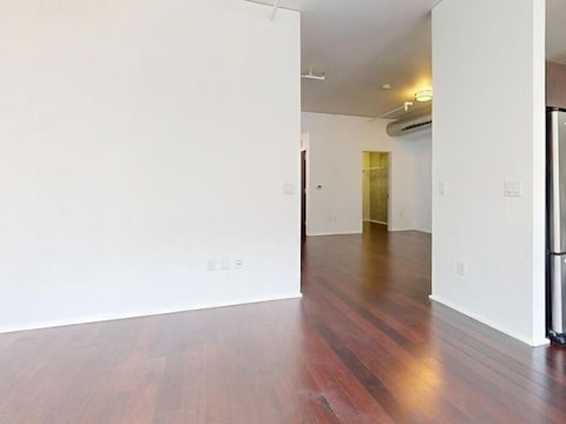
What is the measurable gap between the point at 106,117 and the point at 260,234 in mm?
1687

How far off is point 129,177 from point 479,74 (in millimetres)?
3042

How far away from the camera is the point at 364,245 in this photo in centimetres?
612

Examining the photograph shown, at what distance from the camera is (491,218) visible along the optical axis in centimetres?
261

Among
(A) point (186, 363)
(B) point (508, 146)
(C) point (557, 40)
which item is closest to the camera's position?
(A) point (186, 363)

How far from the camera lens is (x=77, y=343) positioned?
2.35 metres

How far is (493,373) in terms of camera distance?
1.91m

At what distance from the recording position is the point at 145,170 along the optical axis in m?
2.86

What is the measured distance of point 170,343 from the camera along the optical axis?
2.35 metres

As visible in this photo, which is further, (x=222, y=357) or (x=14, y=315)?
(x=14, y=315)

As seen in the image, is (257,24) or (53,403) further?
(257,24)

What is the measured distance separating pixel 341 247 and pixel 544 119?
3914 mm

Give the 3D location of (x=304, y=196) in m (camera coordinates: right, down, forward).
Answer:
(0.52, -0.37, 7.76)

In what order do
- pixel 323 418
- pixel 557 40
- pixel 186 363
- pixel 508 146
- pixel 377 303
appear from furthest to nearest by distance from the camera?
pixel 557 40
pixel 377 303
pixel 508 146
pixel 186 363
pixel 323 418

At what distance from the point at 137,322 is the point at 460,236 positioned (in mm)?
2881

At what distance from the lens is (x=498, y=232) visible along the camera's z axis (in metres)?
2.55

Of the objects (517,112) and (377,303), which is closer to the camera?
(517,112)

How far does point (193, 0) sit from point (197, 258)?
2340 millimetres

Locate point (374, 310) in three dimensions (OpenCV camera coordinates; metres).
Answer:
(0.81, 0.88, 2.92)

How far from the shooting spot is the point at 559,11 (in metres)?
3.25

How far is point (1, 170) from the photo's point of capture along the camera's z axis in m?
2.52

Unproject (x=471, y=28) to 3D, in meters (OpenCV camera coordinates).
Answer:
(1.57, -1.53, 2.75)

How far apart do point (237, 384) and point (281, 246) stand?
161 centimetres
